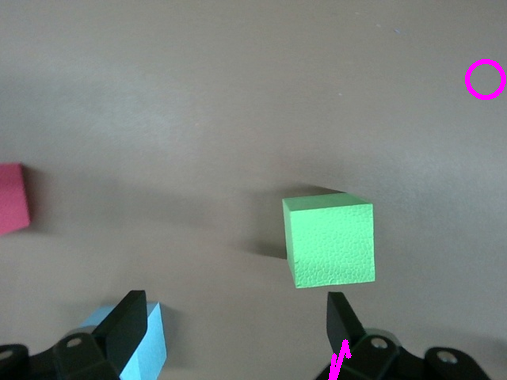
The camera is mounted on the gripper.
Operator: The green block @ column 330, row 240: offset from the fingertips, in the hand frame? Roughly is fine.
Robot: right: 65 millimeters, up: 22 millimeters, forward: 63 millimeters
